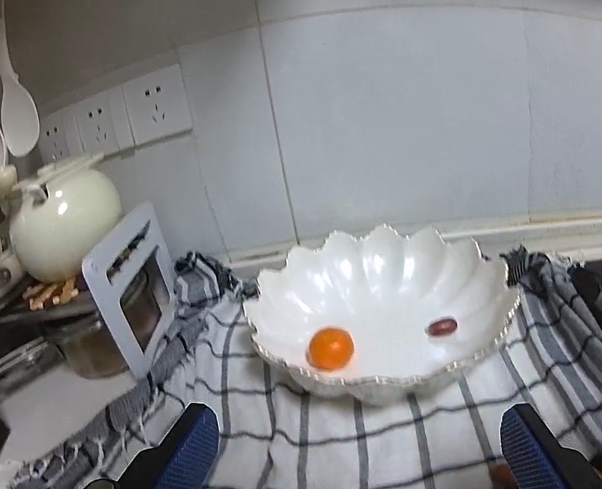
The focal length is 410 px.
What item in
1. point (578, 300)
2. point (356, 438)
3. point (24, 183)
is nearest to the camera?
point (356, 438)

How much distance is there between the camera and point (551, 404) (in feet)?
0.97

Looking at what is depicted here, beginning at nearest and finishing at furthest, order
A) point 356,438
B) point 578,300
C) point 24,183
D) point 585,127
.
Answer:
1. point 356,438
2. point 578,300
3. point 24,183
4. point 585,127

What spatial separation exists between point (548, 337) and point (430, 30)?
390mm

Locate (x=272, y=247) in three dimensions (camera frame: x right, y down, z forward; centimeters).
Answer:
(-4.2, 0.3, 58.1)

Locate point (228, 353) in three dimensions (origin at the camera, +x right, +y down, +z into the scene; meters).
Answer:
(-0.090, 0.129, 0.470)

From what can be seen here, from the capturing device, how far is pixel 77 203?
16.50 inches

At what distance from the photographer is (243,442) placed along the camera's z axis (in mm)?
341

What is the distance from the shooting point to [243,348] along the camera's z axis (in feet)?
1.55

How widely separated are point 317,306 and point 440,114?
29.2 cm

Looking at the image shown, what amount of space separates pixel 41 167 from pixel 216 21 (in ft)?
1.12

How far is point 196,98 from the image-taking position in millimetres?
493

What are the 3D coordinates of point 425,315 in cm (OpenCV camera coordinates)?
(14.4, 8.1, 44.9)

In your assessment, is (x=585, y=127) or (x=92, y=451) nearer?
(x=92, y=451)

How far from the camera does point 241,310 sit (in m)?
0.55

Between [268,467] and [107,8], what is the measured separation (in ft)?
1.90

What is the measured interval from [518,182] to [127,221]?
522 mm

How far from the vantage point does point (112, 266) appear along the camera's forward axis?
0.44 m

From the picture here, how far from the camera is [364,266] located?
1.721 feet

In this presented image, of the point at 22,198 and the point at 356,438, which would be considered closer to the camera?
the point at 356,438

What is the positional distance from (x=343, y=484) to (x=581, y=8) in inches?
25.19

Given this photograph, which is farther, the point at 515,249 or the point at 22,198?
the point at 515,249

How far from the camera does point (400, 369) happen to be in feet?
1.24
